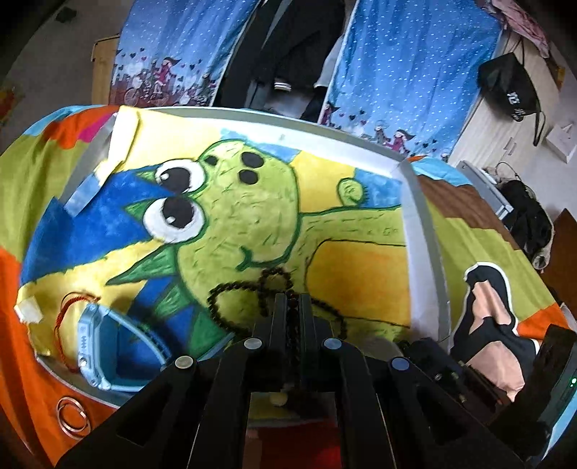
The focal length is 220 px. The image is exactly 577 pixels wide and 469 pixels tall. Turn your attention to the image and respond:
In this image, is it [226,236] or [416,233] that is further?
[416,233]

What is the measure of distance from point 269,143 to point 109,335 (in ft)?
0.75

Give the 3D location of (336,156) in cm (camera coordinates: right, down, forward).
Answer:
(5.3, -9.7, 23.1)

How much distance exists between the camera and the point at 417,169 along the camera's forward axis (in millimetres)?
427

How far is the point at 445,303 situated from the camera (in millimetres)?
171

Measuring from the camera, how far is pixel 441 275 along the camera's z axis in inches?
7.17

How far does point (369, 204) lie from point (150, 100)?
1.04 metres

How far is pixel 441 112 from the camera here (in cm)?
64.8

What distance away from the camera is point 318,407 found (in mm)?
113

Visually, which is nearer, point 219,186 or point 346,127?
point 219,186

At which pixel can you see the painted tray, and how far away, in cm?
[418, 202], 21.9 cm

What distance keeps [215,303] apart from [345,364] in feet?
0.36

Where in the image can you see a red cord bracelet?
(61, 324)

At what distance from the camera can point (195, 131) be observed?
19.1 cm

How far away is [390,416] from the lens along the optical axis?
5.0 cm

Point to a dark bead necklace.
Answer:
[230, 290]

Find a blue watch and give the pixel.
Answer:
(97, 346)

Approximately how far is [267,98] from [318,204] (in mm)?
885

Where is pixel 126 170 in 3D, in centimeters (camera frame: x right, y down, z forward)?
(-16.2, -7.2, 16.6)

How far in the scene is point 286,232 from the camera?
0.612ft

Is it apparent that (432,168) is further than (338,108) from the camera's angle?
No
